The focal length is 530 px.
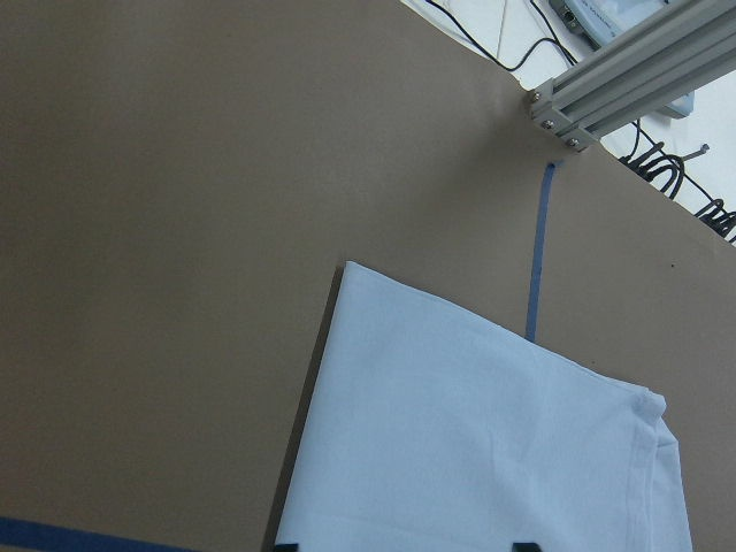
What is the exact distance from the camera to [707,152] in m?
0.868

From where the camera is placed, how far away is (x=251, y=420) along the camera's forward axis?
28.3 centimetres

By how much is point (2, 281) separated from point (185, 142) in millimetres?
116

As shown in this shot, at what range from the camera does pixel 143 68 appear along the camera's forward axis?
0.296 metres

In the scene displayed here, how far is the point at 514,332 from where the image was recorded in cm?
40.1

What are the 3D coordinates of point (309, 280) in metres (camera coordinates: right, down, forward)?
(-0.035, 0.001, 0.321)

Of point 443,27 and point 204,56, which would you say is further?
point 443,27

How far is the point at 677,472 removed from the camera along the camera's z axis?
46.5 centimetres

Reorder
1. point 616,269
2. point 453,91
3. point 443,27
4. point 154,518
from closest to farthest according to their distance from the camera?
1. point 154,518
2. point 453,91
3. point 616,269
4. point 443,27

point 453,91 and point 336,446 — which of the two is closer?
point 336,446

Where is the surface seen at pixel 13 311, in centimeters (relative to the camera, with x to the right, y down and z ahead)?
(-15.9, 1.4, 23.8)

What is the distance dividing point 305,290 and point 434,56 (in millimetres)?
230

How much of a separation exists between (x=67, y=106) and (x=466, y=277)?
0.877ft

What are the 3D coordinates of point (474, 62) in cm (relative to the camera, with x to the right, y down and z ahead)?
(8.9, -18.2, 45.0)

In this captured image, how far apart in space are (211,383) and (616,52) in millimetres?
373

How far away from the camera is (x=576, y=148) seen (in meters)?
0.490

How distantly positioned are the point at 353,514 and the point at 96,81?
10.75 inches

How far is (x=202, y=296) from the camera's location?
0.934 feet

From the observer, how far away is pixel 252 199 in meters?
0.313

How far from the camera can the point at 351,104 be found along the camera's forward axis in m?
0.369

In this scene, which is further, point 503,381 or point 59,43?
point 503,381

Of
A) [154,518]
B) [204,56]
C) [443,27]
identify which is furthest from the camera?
[443,27]

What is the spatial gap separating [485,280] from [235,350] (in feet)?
0.647
